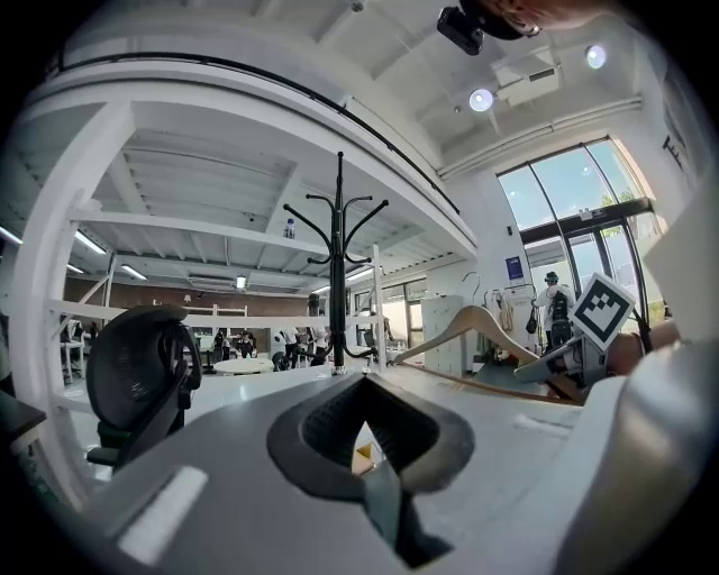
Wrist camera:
How far back from the lens is the point at (242, 231)?
1: 117 cm
2: 70 cm
2: 70 cm

How far back from the lens is the point at (400, 237)?
1: 392 cm
2: 185 cm
3: 269 cm
4: 127 cm
3: 269 cm

How far back from the lens is the point at (406, 227)?
1: 260 cm
2: 94 cm
3: 157 cm
4: 431 cm
1: 260 cm

How far back from the lens is the point at (499, 208)?
1: 439 cm
2: 670 cm
3: 288 cm
4: 1022 cm
3: 288 cm

